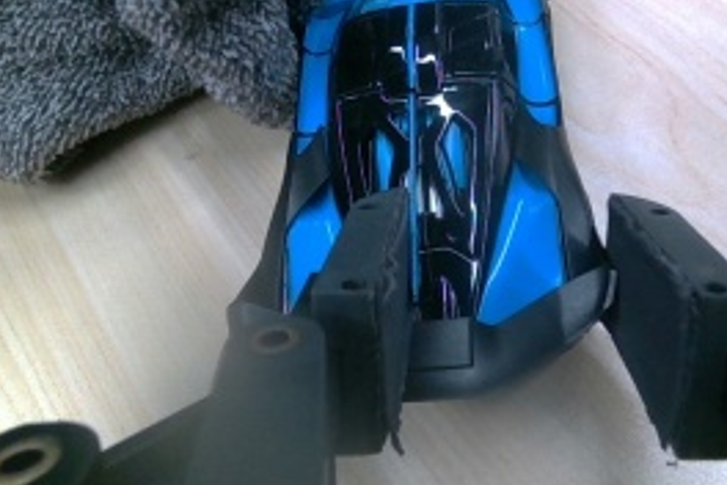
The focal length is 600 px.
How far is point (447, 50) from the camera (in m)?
0.13
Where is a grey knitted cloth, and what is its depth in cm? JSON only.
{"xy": [28, 56], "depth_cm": 15.4}
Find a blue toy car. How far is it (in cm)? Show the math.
Position in the image: (430, 111)
Edges: (283, 190), (563, 129)
Apparent span = √((563 − 283)² + (190 − 129)²) = 287 px
Actual span ≈ 6.0 cm
Distance from the camera = focal length × actual span / apparent span = 600 × 6.0 / 287 = 12.5 cm
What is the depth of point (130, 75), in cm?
16.4
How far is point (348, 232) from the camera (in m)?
0.08
